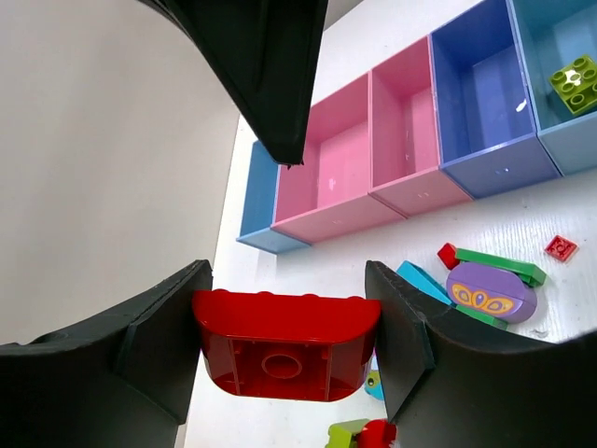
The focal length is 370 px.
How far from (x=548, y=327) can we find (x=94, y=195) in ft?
1.946

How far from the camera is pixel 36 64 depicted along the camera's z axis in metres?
0.537

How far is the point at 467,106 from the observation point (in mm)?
395

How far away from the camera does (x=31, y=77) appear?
527 millimetres

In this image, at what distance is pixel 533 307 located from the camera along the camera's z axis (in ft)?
0.937

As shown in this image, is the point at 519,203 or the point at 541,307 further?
the point at 519,203

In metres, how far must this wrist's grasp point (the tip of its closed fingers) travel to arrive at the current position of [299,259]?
0.369

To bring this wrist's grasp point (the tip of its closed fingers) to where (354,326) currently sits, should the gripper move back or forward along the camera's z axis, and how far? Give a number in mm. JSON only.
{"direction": "back", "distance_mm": 40}

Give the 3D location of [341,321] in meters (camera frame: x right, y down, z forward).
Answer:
(0.012, 0.028, 0.111)

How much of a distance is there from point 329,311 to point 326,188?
0.418 meters

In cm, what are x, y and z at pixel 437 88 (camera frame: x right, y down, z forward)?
(13.2, -13.6, 35.0)

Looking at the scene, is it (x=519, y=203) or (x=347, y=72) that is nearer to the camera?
(x=519, y=203)

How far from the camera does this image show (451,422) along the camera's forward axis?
0.068m

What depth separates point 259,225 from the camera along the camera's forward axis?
54.3 cm

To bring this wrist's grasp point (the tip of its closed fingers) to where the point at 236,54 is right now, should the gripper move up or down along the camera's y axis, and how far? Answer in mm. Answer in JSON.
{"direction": "up", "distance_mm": 86}

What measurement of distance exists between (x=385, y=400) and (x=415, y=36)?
51.4 cm

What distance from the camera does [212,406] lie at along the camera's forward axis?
21.59 inches

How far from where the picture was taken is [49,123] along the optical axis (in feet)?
1.746

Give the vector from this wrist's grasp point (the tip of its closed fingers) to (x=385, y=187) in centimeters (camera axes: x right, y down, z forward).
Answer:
(8.7, -5.6, 19.9)

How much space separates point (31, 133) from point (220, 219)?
1.069ft

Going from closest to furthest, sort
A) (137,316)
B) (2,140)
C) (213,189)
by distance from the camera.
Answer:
(137,316)
(2,140)
(213,189)

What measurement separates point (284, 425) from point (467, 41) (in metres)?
0.478

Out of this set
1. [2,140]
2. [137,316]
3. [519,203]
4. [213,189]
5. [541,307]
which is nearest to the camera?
[137,316]

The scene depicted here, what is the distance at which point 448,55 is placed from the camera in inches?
15.44

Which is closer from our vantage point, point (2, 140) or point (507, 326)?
point (507, 326)

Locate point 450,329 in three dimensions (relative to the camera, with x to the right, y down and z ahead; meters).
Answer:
(0.032, 0.021, 0.078)

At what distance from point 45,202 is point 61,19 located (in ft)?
1.005
